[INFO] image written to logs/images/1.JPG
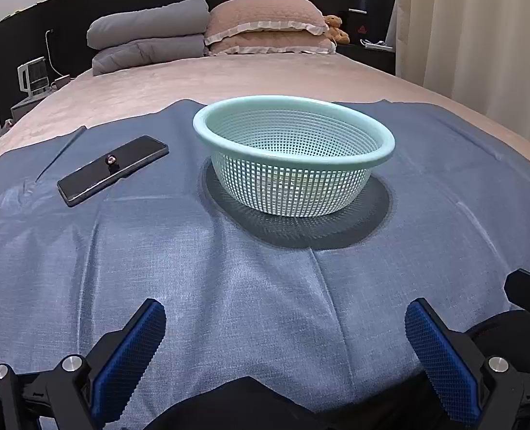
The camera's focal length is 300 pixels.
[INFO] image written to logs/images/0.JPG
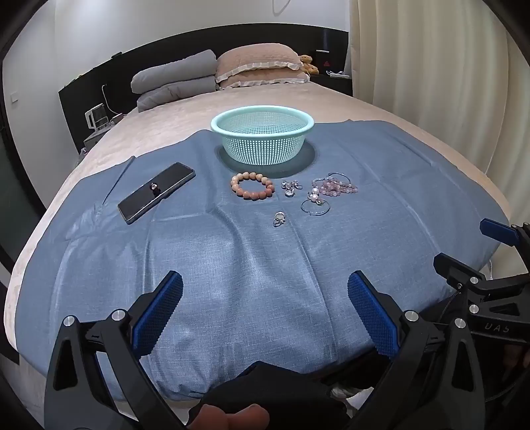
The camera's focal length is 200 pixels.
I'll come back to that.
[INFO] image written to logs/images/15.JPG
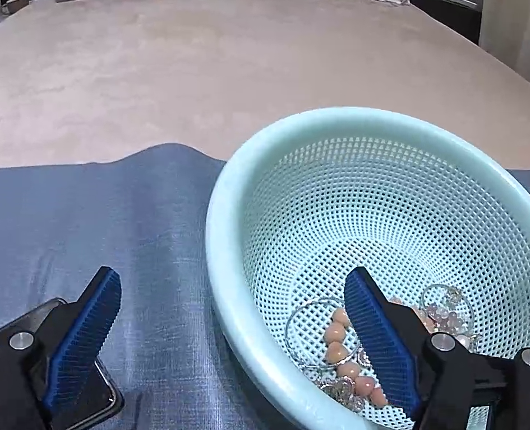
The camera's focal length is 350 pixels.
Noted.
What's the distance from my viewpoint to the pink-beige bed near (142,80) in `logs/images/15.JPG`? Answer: It's 0.386 meters away.
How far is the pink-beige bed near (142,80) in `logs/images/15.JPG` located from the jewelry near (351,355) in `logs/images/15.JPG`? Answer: Looks like 0.379 meters.
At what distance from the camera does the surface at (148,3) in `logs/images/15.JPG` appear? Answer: Looks like 0.729 meters.
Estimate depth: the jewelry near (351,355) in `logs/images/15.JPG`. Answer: Roughly 0.175 meters.
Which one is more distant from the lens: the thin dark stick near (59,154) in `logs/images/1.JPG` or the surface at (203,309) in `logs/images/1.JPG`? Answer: The thin dark stick near (59,154) in `logs/images/1.JPG` is more distant.
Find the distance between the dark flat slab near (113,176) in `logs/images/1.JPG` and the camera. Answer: Approximately 0.344 meters.
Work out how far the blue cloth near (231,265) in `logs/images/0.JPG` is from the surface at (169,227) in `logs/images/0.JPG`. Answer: Approximately 0.118 meters.
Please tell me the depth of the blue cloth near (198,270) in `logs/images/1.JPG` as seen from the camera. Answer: Its depth is about 0.234 meters.
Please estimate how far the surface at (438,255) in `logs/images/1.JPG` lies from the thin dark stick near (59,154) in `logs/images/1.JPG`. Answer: I'd say 0.572 meters.
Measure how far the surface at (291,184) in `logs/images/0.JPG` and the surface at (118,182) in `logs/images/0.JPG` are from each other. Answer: I'd say 0.396 meters.
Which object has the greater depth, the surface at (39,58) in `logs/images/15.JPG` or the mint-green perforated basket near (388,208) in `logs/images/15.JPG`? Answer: The farther one is the surface at (39,58) in `logs/images/15.JPG`.
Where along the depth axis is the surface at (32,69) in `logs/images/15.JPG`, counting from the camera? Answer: Around 0.417 meters.
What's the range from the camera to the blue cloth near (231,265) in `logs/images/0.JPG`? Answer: About 0.228 meters from the camera.
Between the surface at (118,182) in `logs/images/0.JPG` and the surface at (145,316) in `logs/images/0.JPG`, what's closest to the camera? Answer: The surface at (145,316) in `logs/images/0.JPG` sits closer.
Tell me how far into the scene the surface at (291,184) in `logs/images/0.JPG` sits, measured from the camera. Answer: About 0.336 meters.
